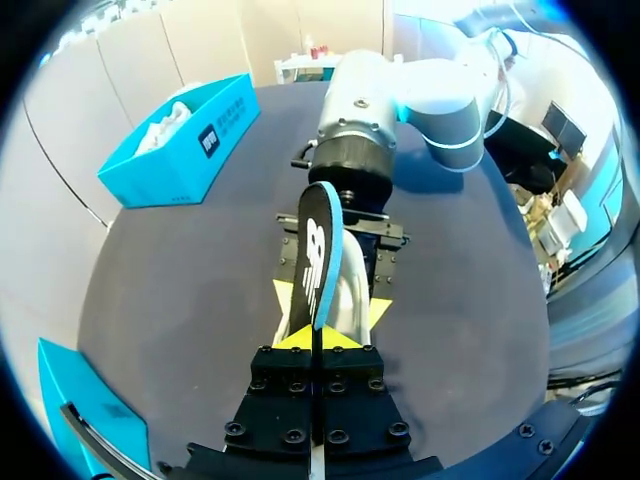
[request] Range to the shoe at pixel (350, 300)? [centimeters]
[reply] The depth is 13.7 centimeters.
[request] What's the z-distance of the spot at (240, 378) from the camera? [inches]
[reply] Its depth is about 8.0 inches.
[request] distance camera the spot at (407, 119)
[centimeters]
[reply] 23.4 centimeters from the camera.
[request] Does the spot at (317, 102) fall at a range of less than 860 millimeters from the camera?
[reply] yes
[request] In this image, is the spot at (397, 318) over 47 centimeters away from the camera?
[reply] no
